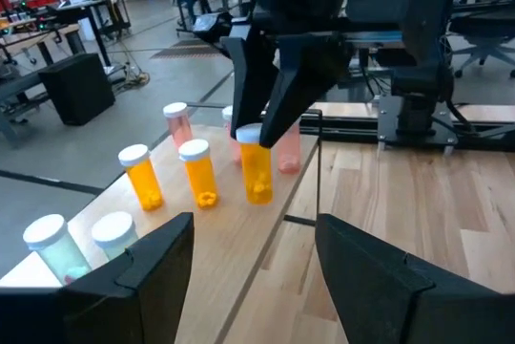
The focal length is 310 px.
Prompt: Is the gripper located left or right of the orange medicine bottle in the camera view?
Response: right

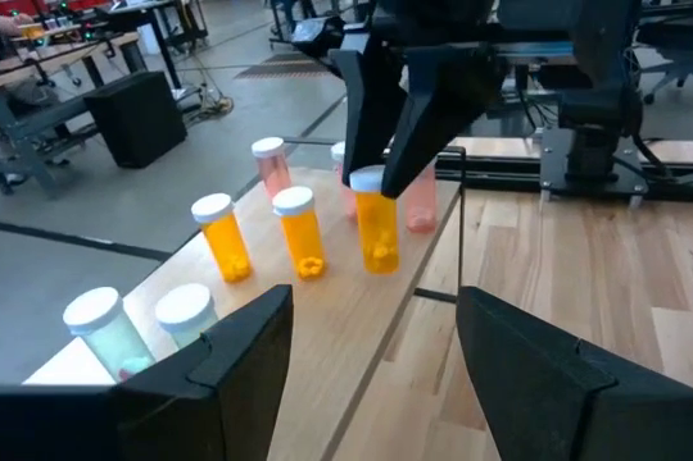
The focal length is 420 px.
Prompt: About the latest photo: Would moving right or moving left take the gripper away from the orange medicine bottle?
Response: right

